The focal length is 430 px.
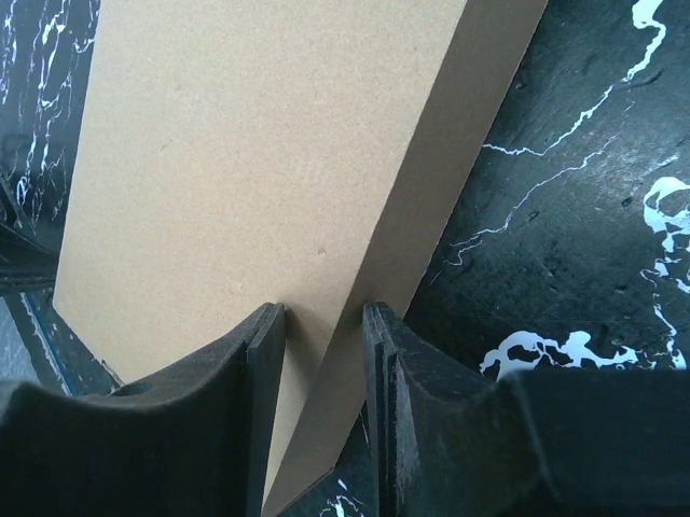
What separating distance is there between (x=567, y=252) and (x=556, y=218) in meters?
0.013

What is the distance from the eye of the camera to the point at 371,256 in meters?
0.133

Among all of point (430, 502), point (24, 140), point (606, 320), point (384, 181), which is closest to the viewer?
point (430, 502)

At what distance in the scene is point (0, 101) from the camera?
1.624 ft

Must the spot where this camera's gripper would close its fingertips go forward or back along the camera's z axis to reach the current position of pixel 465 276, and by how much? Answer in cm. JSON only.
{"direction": "forward", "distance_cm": 2.4}

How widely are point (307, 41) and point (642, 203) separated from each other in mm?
121

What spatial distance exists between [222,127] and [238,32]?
3.4 centimetres

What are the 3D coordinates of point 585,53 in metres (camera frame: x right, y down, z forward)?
(0.083, -0.072, 0.145)

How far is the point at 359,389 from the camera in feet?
0.578

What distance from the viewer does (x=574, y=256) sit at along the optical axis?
15.0 cm

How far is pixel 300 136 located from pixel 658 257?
0.123 m

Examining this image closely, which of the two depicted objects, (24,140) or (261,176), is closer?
(261,176)

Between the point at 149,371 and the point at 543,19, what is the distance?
0.222 metres

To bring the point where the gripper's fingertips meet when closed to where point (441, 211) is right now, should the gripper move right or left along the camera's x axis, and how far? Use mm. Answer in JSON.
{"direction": "right", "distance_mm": 44}

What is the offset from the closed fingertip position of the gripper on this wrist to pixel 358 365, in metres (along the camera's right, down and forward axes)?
(0.013, 0.023, 0.015)

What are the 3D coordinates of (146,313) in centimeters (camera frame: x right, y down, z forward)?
(-9.4, 2.4, 19.9)

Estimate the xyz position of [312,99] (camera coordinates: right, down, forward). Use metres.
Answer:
(-0.011, -0.052, 0.136)

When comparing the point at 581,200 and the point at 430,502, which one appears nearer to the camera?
the point at 430,502

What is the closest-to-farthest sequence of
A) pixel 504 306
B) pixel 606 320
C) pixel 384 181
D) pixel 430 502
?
pixel 430 502, pixel 384 181, pixel 606 320, pixel 504 306

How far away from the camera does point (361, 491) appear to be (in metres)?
0.209

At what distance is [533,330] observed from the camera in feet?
0.521

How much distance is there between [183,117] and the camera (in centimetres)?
17.3

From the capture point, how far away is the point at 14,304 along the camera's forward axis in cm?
49.5

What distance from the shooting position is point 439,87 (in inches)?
4.62

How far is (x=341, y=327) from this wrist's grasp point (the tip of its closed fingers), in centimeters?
1.3

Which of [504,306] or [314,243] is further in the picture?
[504,306]

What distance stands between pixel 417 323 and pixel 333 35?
0.118 m
